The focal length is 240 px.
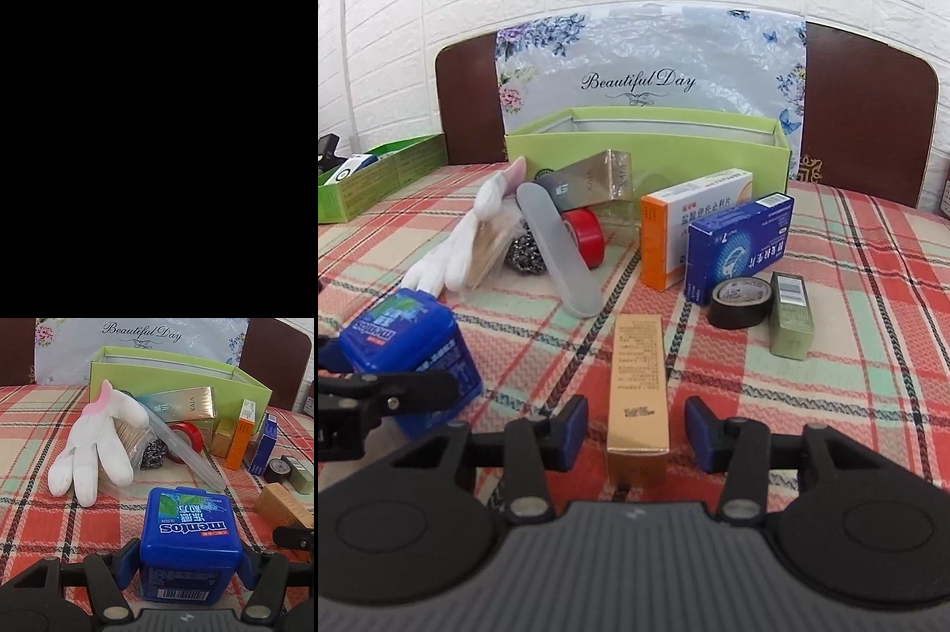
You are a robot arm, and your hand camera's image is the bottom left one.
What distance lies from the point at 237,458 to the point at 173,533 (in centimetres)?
19.2

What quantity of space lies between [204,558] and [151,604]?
5.4 centimetres

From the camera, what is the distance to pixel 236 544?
0.112 meters

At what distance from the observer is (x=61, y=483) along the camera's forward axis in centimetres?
20.4

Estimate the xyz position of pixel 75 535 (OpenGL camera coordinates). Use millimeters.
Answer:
(-65, -46, -177)

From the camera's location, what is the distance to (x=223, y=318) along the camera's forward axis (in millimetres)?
454

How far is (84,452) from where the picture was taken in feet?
0.740

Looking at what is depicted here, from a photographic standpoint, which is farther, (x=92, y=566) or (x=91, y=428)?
(x=91, y=428)

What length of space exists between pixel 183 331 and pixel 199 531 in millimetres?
493

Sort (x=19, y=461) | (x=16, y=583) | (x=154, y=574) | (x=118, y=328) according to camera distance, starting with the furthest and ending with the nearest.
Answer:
(x=118, y=328), (x=19, y=461), (x=154, y=574), (x=16, y=583)

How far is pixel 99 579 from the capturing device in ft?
0.265

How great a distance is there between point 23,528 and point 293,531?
0.217 meters

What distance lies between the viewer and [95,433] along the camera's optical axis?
0.241m

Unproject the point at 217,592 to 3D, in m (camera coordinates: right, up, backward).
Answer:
(0.033, -0.067, -0.123)

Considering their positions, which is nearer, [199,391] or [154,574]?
[154,574]

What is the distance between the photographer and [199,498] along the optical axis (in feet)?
0.462

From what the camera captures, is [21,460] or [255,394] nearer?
[21,460]

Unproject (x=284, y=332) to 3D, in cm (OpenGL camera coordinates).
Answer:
(31.2, 37.3, -47.7)

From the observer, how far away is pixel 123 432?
0.238 metres

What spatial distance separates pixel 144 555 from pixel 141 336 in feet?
1.615

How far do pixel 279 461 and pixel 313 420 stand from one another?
16.10 inches

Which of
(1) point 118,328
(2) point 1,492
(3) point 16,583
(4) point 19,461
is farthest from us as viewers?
(1) point 118,328

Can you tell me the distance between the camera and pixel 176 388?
1.065 feet
